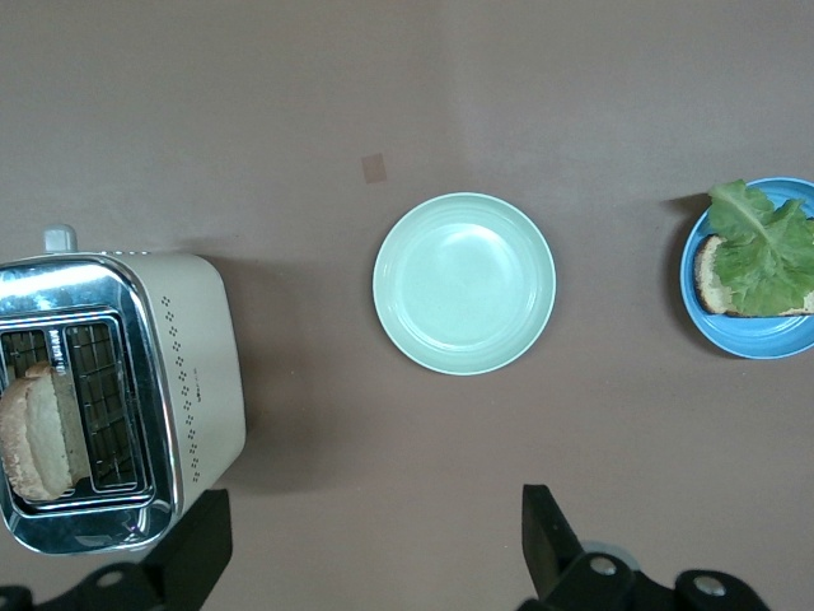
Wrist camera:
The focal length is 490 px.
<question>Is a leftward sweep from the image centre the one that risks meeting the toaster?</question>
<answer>yes</answer>
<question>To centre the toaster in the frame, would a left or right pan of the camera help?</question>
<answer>left</answer>
